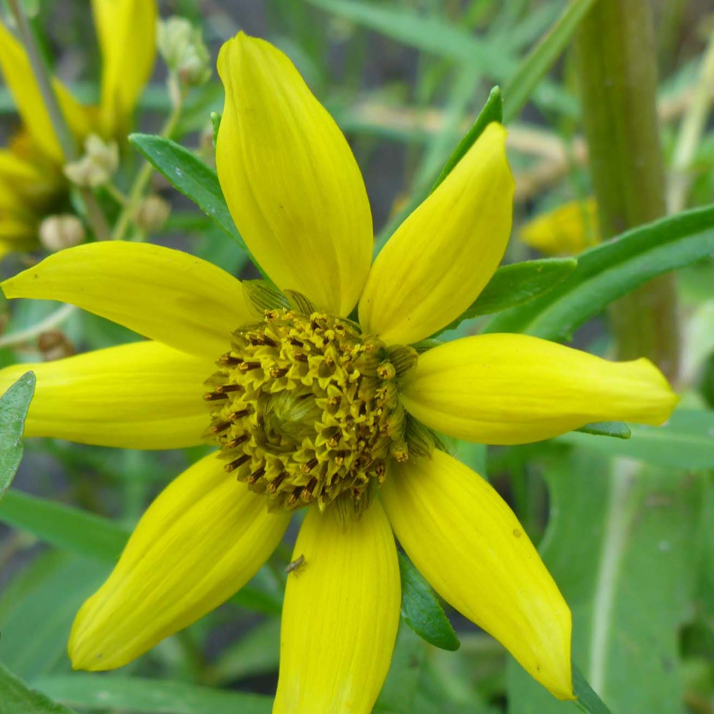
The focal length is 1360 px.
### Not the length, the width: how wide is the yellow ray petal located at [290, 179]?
0.8 centimeters

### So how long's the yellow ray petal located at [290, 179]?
1.8 centimeters

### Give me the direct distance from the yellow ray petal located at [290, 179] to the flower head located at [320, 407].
1.5 centimeters

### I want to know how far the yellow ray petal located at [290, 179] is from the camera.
8.2 centimeters

